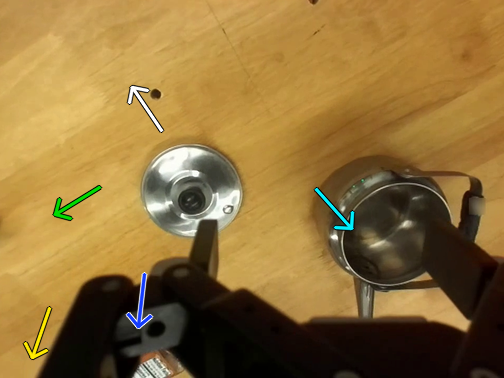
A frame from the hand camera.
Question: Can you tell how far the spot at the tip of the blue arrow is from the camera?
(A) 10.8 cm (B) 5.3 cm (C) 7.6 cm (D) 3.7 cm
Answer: A

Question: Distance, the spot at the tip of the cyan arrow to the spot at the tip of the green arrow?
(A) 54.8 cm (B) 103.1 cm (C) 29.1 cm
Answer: C

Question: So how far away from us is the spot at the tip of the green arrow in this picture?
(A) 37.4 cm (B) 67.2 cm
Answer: A

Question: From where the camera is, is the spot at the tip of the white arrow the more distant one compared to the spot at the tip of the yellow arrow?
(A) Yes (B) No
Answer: B

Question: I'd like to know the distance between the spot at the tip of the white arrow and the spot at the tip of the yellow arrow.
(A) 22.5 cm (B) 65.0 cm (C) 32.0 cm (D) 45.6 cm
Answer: C

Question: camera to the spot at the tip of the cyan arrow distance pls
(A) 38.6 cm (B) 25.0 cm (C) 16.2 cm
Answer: A

